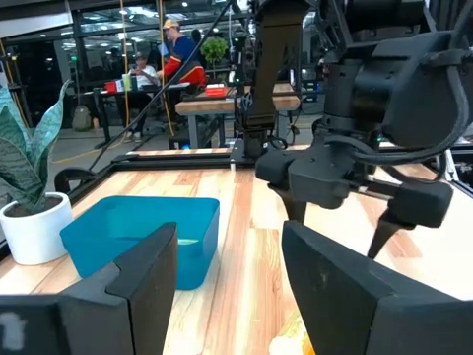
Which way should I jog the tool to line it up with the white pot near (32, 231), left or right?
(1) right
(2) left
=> (2) left
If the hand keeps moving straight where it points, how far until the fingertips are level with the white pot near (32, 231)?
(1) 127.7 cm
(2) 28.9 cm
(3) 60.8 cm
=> (2) 28.9 cm
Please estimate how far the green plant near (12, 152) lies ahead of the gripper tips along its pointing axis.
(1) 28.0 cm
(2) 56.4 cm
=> (1) 28.0 cm
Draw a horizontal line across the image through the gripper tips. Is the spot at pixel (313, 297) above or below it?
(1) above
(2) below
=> (2) below
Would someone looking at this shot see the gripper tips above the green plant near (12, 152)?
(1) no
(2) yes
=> (1) no
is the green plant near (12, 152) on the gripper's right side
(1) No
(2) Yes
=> (1) No
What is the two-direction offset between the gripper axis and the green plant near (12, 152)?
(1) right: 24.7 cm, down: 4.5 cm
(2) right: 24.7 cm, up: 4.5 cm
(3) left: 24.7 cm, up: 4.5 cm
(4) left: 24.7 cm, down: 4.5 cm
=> (4) left: 24.7 cm, down: 4.5 cm
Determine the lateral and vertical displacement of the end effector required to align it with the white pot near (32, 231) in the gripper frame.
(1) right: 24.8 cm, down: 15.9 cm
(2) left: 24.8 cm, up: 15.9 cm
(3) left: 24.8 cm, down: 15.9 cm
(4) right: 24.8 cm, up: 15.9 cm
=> (3) left: 24.8 cm, down: 15.9 cm
